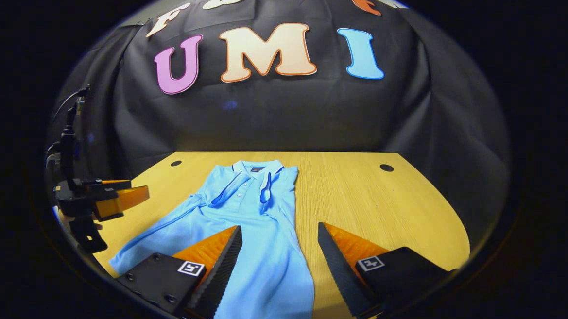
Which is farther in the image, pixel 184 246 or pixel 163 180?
pixel 163 180

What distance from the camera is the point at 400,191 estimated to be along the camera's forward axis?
13.29 inches

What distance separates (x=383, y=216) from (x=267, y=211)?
257 mm

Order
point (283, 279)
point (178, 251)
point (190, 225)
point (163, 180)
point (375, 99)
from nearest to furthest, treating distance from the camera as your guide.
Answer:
1. point (283, 279)
2. point (178, 251)
3. point (190, 225)
4. point (163, 180)
5. point (375, 99)

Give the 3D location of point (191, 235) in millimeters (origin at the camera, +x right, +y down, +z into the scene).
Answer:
(-186, 175, 238)

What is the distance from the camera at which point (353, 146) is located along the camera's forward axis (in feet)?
2.017

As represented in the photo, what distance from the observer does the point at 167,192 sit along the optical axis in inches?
14.64

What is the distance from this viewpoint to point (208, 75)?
1.518 ft

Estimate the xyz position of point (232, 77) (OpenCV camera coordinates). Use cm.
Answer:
(-18.6, -34.0, 47.5)

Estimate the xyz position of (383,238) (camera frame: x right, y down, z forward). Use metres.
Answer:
(0.196, 0.173, 0.219)

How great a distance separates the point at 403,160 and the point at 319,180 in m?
0.393

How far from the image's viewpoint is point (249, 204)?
33.4 cm

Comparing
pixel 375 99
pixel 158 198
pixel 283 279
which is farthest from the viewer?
pixel 375 99

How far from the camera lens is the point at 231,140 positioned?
612 millimetres

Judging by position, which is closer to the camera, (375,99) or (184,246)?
(184,246)

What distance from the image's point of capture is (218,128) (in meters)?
0.584

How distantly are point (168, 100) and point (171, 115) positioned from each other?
0.264ft

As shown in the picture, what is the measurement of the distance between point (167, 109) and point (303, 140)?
1.996 feet

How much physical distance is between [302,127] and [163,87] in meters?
0.628

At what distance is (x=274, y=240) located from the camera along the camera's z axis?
245mm

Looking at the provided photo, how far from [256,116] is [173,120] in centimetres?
38.2

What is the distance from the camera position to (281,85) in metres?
0.498
